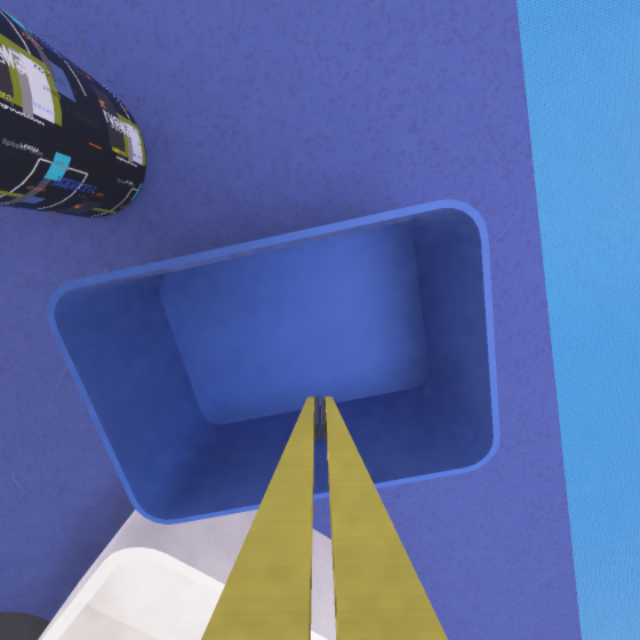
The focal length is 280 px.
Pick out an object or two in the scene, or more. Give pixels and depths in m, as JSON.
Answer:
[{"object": "bin", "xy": [279, 338], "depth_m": 0.175}]

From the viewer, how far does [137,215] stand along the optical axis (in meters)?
0.159

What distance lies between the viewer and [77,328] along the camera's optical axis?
0.357ft

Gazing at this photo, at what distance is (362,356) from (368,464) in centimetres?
6.5

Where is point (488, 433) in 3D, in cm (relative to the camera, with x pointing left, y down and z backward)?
(-7.0, 4.7, -11.7)

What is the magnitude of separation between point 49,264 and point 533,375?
308 mm

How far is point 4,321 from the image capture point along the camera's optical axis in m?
0.173

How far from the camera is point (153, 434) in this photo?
0.454 ft

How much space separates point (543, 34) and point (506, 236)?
4.197ft

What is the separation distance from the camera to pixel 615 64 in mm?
918

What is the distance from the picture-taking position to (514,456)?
0.201 metres

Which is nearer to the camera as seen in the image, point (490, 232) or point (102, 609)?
point (490, 232)

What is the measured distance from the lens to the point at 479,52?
14.1 cm

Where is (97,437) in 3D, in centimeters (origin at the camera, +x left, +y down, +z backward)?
(15.3, 8.1, -19.4)

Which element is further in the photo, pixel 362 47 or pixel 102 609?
pixel 102 609

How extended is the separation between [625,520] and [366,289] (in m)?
2.164

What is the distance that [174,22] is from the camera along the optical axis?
137 millimetres

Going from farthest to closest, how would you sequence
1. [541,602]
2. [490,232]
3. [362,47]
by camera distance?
1. [541,602]
2. [490,232]
3. [362,47]
